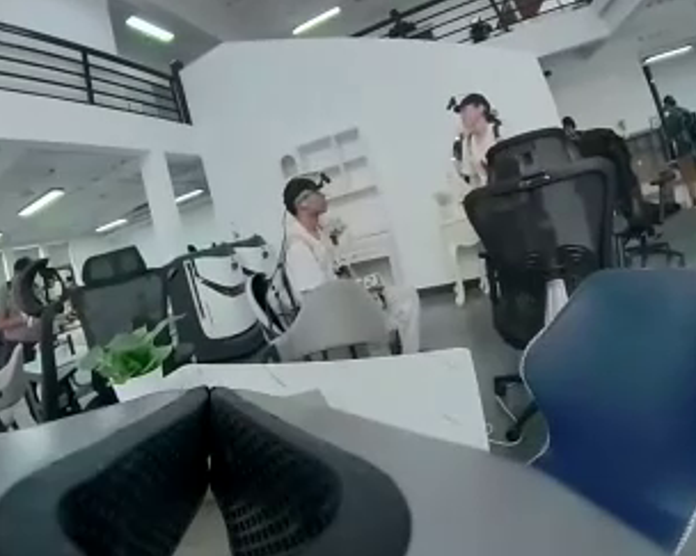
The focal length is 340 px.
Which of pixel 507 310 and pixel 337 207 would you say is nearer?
pixel 507 310

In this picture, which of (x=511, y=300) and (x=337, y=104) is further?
(x=337, y=104)

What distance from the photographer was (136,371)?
56.4 centimetres

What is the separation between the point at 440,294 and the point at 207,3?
6039 mm

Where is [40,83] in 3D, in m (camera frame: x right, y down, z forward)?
(-2.819, -1.866, 2.075)

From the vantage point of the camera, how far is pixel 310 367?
0.770 metres

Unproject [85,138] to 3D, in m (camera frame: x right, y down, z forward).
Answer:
(-2.335, -1.275, 2.372)

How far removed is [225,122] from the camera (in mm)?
3787

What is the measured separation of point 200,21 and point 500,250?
5995 mm

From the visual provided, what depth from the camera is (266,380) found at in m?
0.730

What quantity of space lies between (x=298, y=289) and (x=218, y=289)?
1488 millimetres

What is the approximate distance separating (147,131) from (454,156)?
322.4 centimetres

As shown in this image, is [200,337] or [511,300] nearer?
[511,300]

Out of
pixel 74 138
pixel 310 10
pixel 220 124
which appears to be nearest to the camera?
pixel 74 138

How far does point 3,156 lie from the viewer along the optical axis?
2.030 meters

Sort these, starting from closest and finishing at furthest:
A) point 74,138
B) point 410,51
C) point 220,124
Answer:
point 74,138, point 410,51, point 220,124

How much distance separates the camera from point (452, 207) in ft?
11.159

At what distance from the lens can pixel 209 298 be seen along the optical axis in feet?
9.632

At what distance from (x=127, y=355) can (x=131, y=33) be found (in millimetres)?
6376

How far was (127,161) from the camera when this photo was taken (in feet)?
12.099

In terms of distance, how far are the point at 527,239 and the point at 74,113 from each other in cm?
347.3

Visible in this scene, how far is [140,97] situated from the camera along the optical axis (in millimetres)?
3551

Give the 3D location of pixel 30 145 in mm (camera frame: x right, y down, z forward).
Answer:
(-2562, -1079, 1912)
